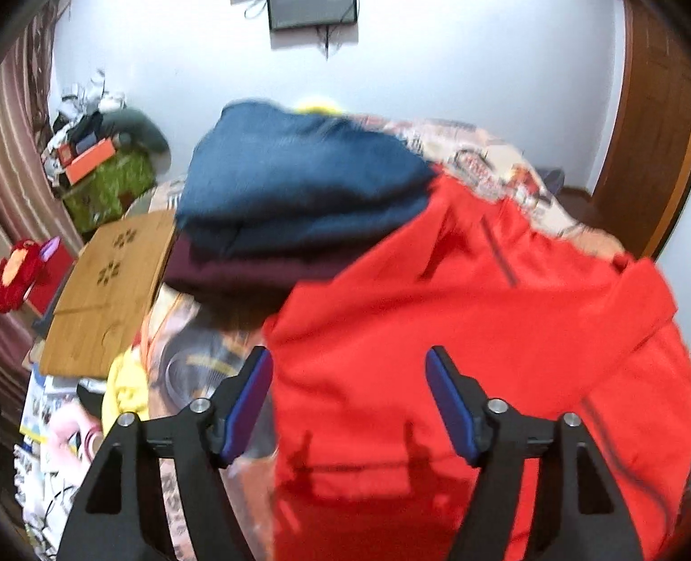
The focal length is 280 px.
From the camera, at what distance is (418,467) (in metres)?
0.16

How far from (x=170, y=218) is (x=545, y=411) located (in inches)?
33.15

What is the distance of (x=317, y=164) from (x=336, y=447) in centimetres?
23.2

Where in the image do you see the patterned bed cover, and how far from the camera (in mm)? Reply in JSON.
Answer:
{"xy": [484, 158], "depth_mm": 592}

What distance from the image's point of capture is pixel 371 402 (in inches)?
8.02

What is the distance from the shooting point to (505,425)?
0.200 feet

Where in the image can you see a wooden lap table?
(111, 288)

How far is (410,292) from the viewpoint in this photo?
0.24 meters

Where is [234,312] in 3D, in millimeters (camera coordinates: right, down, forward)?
(-127, 37, 295)

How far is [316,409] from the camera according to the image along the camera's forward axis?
21.6cm

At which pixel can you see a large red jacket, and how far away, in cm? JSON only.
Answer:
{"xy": [461, 333], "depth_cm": 23.8}

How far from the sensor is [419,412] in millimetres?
190

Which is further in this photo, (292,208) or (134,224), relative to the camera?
(134,224)

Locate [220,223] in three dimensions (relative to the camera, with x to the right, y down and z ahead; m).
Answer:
(-0.101, -0.046, 0.204)

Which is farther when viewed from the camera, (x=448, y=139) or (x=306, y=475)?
(x=448, y=139)

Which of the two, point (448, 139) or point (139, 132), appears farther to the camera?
point (139, 132)

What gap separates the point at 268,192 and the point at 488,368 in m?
0.24

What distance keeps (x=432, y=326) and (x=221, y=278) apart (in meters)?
0.19

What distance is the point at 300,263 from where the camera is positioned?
24.8cm

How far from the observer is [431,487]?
0.15 metres
